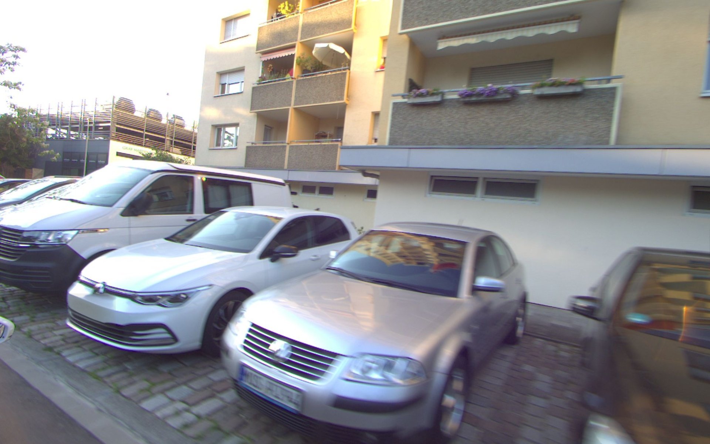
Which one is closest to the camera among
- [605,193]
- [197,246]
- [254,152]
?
[197,246]

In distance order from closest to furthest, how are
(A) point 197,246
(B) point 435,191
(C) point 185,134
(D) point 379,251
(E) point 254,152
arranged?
(A) point 197,246
(D) point 379,251
(B) point 435,191
(E) point 254,152
(C) point 185,134

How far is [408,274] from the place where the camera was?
174 inches

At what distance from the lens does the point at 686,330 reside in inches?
118

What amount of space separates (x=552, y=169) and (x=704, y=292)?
345cm

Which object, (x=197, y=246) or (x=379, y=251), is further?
(x=379, y=251)

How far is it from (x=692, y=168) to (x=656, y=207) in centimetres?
99

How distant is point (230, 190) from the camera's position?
21.4ft

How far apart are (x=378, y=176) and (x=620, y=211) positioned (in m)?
5.79

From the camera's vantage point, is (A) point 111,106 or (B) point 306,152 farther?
(A) point 111,106

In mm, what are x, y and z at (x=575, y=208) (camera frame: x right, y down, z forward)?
(4272, -446, 7130)

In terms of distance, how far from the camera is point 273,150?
16545mm

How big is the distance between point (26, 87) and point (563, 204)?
121ft

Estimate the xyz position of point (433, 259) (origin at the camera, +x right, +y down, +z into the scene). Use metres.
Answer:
(1.09, 0.37, 5.15)

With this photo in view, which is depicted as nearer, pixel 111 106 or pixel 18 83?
pixel 18 83

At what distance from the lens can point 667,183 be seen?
6427 millimetres

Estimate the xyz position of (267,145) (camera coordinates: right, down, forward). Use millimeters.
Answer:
(-4125, -3814, 16847)

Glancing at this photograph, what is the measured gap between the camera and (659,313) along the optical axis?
316cm

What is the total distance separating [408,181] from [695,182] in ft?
17.3

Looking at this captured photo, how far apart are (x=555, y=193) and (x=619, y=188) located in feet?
3.41

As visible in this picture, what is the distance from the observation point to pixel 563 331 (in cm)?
558

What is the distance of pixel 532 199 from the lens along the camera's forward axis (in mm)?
7534

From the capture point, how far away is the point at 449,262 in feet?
16.6
